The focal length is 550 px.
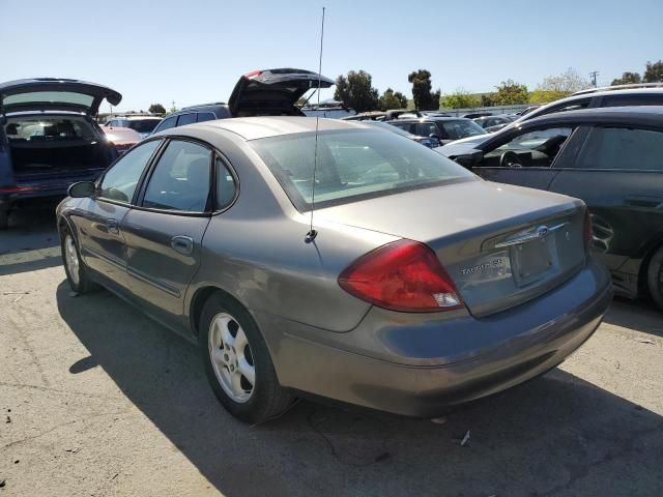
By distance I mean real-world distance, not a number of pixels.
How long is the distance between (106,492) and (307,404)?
1.08 m

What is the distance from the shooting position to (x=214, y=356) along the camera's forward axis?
2990 millimetres

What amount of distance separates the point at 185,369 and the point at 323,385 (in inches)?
62.1

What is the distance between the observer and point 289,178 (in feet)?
9.08

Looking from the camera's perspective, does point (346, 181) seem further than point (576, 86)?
No

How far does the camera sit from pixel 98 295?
200 inches

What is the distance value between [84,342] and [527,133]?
4197mm

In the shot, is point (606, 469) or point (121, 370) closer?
point (606, 469)

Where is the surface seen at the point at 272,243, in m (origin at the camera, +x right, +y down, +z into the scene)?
(-0.27, -0.02, 2.51)

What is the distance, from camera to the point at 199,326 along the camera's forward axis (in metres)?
3.08

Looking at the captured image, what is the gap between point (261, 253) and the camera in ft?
8.32

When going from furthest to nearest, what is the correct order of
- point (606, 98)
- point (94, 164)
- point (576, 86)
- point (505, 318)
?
point (576, 86) > point (94, 164) > point (606, 98) > point (505, 318)

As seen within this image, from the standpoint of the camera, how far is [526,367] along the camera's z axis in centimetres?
236

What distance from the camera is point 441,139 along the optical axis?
43.7 ft

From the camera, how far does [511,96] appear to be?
51125 mm

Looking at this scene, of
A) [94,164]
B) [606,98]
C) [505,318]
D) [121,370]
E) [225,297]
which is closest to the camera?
[505,318]

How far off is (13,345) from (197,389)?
1.72m

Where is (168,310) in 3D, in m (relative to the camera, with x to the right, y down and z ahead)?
(-0.99, 0.37, 3.34)

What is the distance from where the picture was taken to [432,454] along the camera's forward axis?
2.60 m

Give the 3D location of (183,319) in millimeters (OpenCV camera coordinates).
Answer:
(-857, 412, 3203)

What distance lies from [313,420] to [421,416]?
2.95 feet

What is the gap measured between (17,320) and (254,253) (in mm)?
3072

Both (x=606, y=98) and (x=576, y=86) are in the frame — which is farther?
(x=576, y=86)
